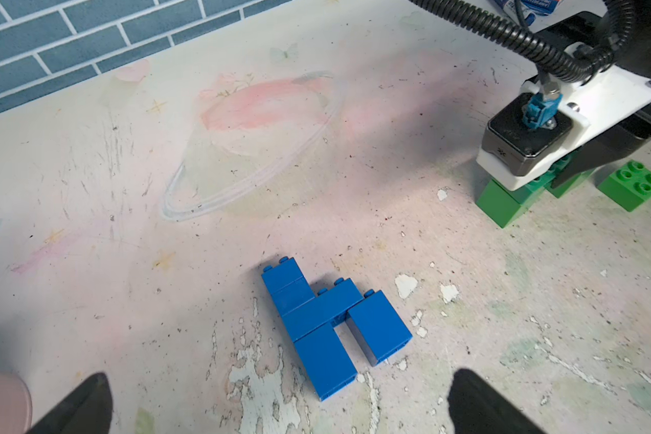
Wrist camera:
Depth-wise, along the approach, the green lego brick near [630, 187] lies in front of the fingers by twenty-one centimetres.
